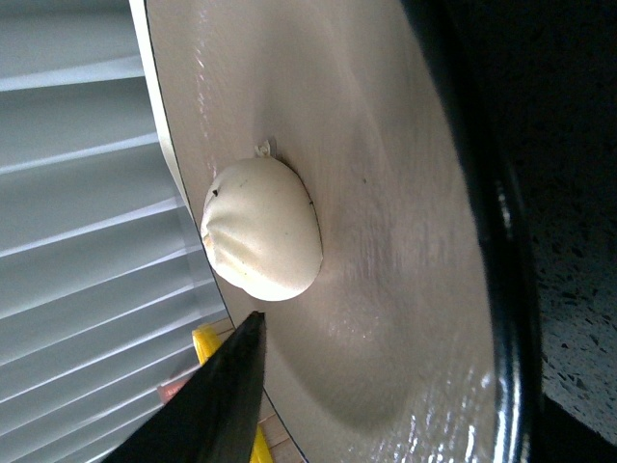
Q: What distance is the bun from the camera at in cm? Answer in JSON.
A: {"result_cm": 13.0}
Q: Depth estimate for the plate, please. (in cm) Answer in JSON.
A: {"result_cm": 10.3}
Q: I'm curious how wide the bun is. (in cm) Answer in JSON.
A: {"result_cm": 4.4}
